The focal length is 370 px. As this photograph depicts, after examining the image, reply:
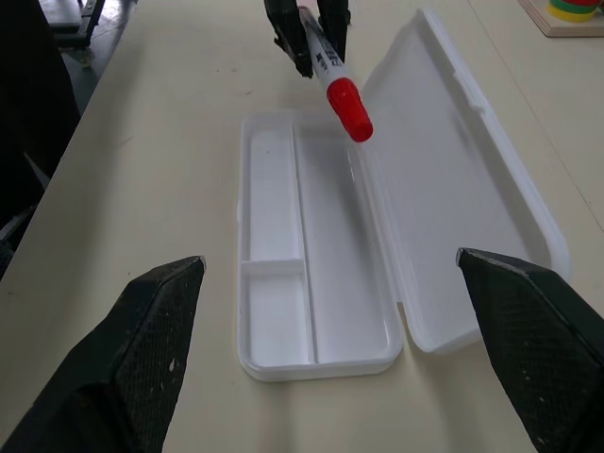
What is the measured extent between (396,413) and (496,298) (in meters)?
0.125

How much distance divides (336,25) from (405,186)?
9.5 cm

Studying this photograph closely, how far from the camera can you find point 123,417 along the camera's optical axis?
5.8 cm

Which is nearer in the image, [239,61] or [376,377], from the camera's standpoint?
[376,377]

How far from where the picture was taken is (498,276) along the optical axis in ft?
0.271

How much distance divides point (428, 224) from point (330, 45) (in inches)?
4.10

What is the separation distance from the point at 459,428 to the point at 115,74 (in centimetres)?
37.4

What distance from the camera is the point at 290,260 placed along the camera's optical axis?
0.225 metres

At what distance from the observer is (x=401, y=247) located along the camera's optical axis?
214 mm

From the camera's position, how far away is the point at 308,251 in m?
0.231

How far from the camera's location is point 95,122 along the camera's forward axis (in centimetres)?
29.6

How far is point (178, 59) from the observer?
34.8 centimetres

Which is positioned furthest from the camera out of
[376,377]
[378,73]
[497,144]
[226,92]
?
[226,92]

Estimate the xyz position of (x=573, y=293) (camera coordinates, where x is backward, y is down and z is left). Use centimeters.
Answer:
(-6.9, 1.3, -5.2)

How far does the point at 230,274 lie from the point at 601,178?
0.941 feet

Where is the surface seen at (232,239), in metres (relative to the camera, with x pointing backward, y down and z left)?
(-0.235, 0.008, 0.041)

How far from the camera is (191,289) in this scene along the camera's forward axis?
9.1cm

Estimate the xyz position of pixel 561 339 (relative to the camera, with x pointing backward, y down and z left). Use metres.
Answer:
(-0.063, 0.020, -0.046)

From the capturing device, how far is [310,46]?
0.188 m

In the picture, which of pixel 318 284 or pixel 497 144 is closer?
pixel 497 144

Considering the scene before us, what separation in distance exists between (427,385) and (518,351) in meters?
0.130

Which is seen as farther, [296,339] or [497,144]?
[296,339]

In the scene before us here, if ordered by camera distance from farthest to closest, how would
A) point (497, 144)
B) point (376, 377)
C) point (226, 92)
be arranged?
point (226, 92) → point (376, 377) → point (497, 144)
